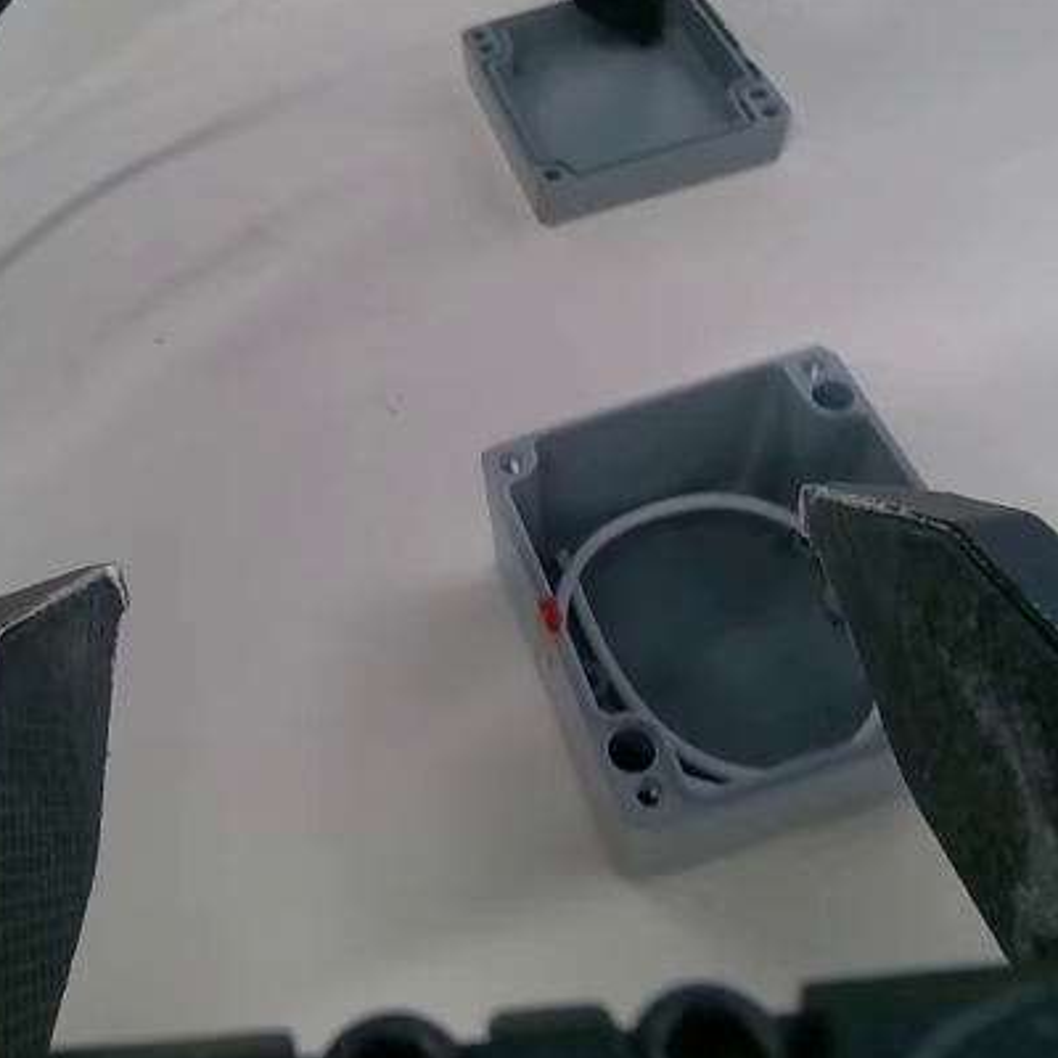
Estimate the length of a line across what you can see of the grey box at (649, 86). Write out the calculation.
Actual size ≈ 7.8 cm
Opposite edges: (496, 129), (746, 60)
Size in the image = sqrt((746 - 496)^2 + (129 - 60)^2) = 259 px
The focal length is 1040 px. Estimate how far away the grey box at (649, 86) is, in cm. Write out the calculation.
Distance = focal length * actual size / size in the image = 1040 * 7.8 / 259 = 31.3 cm
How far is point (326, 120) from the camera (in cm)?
32.2
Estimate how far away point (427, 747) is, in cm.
20.7
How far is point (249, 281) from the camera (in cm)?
28.9
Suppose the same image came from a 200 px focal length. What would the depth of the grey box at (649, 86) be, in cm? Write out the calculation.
Distance = focal length * actual size / size in the image = 200 * 7.8 / 259 = 6.0 cm
